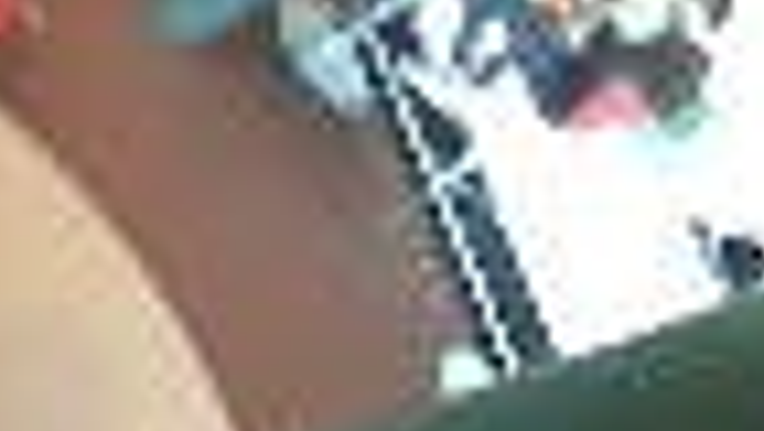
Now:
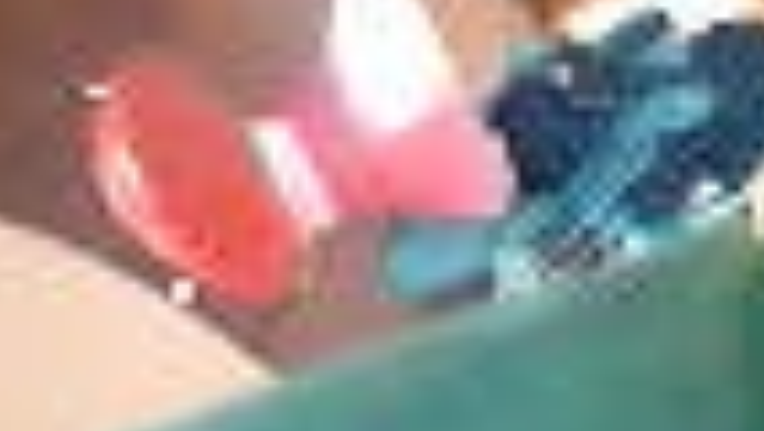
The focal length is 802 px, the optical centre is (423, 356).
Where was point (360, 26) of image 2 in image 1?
out of view
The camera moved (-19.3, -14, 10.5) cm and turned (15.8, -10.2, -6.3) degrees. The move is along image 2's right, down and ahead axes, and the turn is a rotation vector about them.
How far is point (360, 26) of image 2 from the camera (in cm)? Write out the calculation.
Same point in image 1: out of view, so can't triangulate
Estimated depth ≈ 132.8 cm
